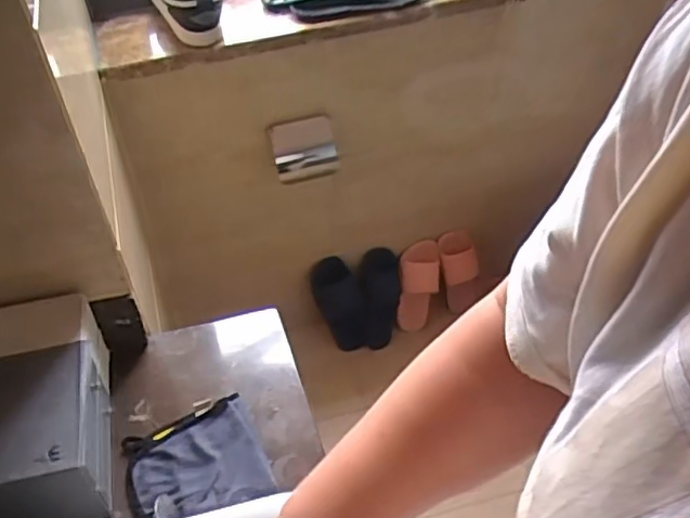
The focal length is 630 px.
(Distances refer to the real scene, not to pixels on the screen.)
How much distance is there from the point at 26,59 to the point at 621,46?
1314 mm

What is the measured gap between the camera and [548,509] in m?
0.241

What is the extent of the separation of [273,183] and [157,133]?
1.080 feet

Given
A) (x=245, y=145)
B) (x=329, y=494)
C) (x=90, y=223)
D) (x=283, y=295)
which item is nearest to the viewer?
(x=329, y=494)

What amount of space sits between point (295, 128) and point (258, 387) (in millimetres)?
652

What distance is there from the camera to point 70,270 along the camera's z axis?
0.783m

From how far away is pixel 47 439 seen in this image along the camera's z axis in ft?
2.177

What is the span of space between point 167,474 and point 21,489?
0.590ft

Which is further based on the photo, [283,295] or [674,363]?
[283,295]

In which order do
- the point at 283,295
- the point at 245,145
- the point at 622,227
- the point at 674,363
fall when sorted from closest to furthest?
the point at 674,363 → the point at 622,227 → the point at 245,145 → the point at 283,295

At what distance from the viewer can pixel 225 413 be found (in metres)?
0.823

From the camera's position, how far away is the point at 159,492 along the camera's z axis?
2.459 feet

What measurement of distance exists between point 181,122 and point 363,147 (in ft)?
1.521

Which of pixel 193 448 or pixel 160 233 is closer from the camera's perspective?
pixel 193 448

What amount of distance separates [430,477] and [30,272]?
58.2 centimetres

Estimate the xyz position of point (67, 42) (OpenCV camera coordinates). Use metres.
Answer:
(-0.470, -0.367, 1.024)

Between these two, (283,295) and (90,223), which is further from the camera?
(283,295)

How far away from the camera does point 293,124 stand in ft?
4.362

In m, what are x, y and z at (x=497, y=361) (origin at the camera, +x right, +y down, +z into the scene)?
(0.096, 0.066, 0.415)

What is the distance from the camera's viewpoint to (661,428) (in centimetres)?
20.8

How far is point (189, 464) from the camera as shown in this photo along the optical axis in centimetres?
77.8

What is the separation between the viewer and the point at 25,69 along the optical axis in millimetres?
577

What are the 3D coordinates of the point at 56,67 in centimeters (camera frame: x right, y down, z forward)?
(-48.9, -32.5, 102.4)
